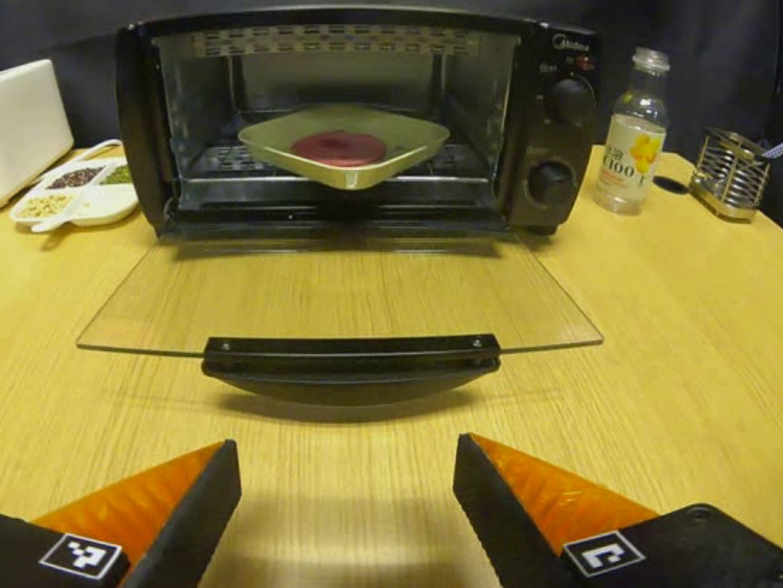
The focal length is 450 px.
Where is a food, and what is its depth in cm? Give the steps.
Pixel: (333, 146)
Edges: (290, 148), (385, 148)
Apparent size = 385 − 290 = 95 px
True size ≈ 7.3 cm
Distance from the camera = focal length × true size / apparent size = 450 × 7.3 / 95 = 34.6 cm
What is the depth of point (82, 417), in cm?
19.2
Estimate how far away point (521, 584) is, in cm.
7.3
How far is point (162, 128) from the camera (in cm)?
27.4
